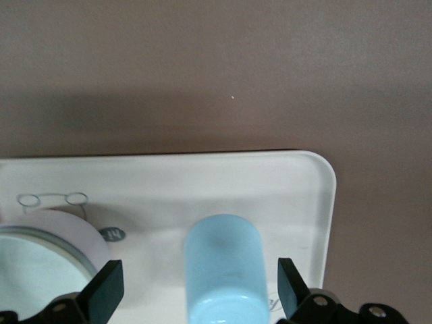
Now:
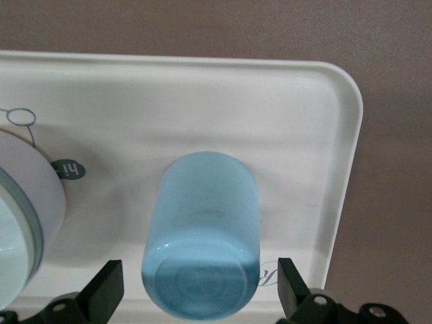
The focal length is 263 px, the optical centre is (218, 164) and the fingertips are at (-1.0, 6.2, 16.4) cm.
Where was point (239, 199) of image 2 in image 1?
[250, 257]
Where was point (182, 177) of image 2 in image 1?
[206, 240]
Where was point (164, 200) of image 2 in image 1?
[195, 261]
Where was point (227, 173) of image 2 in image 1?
[239, 234]
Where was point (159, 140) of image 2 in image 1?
[183, 208]
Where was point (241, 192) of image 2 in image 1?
[251, 250]
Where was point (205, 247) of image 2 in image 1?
[233, 302]
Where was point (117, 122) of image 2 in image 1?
[150, 198]
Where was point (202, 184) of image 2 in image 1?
[223, 248]
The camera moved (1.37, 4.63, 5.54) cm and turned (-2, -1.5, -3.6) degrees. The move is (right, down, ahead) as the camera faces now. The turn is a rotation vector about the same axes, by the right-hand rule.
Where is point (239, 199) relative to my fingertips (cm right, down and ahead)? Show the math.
Same point in image 1: (250, 257)
Lens distortion: small
With the camera's turn undone = (250, 257) rotated by (2, 1.5, 3.6) degrees = (251, 249)
Shift in y = 249 - 199 = 50 px
Pixels from centre = 249 - 164 = 85 px
Depth = (focal length × move down - pixels from centre × move ahead) / shift = (263 × 4.63 - 85 × 5.54) / 50 = (1217.69 - 470.9) / 50 = 746.79 / 50 = 14.9 cm
Right of the camera = (x - centre x) × depth / focal length = (239 - 218) × 14.9 / 263 = 1.2 cm
Down from the camera = (y - centre y) × depth / focal length = (199 - 164) × 14.9 / 263 = 2.0 cm
Offset = (right, down, depth) - fingertips = (1.2, 2.0, 14.9) - (-1.0, 6.2, 16.4) = (2.2, -4.2, -1.5) cm
Is that point where the fingertips would close? no
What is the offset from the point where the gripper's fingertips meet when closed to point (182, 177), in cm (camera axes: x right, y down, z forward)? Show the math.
Same point in image 1: (206, 240)
Lens distortion: small
With the camera's turn undone = (206, 240) rotated by (2, 1.5, 3.6) degrees = (209, 229)
Shift in y = 229 - 177 = 52 px
Pixels from centre = 229 - 164 = 65 px
Depth = (focal length × move down - pixels from centre × move ahead) / shift = (263 × 4.63 - 65 × 5.54) / 52 = (1217.69 - 360.1) / 52 = 857.59 / 52 = 16.5 cm
Right of the camera = (x - centre x) × depth / focal length = (182 - 218) × 16.5 / 263 = -2.3 cm
Down from the camera = (y - centre y) × depth / focal length = (177 - 164) × 16.5 / 263 = 0.8 cm
Offset = (right, down, depth) - fingertips = (-2.3, 0.8, 16.5) - (-1.0, 6.2, 16.4) = (-1.3, -5.4, 0.1) cm
Is that point where the fingertips would close? no
